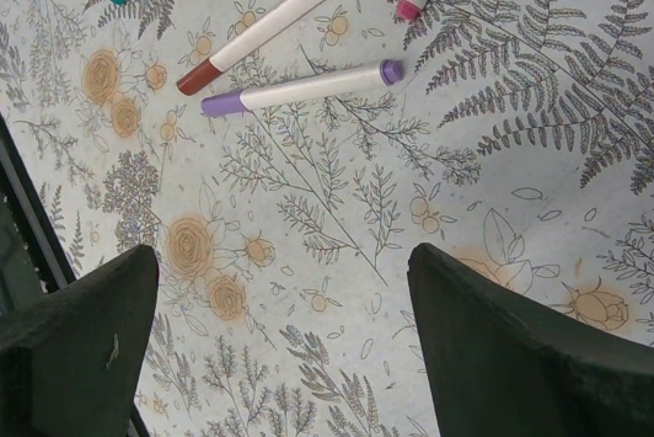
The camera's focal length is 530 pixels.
Input: Should the end effector go left or right so it's aligned with the purple marker at (x=379, y=74)? Tell me briefly.
Output: For the purple marker at (x=379, y=74), it's right.
